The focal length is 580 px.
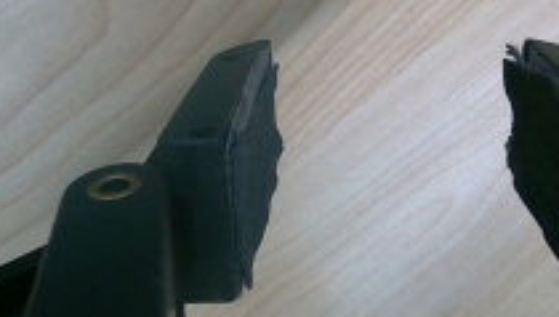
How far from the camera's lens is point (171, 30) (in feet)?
0.66

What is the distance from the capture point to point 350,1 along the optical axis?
20.4 cm

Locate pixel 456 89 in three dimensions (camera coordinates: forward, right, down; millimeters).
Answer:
(208, 66, -26)

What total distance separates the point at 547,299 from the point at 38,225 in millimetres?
182

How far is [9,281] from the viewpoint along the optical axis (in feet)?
0.25

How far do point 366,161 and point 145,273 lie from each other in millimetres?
148

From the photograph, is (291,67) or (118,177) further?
(291,67)

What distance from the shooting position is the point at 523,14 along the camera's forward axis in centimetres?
20.9

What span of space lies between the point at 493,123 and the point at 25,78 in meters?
0.16

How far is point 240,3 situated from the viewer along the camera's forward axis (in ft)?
0.66

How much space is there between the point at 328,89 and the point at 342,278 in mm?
67

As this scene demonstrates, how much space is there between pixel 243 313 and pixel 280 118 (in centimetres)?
6.7

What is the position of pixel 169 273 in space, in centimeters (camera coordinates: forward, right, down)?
(6.7, -1.2, 1.2)

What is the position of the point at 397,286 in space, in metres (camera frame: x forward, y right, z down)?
(0.209, 0.043, 0.046)

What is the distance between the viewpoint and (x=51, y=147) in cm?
19.8

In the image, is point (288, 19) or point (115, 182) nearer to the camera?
point (115, 182)

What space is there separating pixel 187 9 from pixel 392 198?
98mm

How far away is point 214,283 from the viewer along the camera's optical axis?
0.09m

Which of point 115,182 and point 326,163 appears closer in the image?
point 115,182

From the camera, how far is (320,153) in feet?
0.67

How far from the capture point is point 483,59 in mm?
209
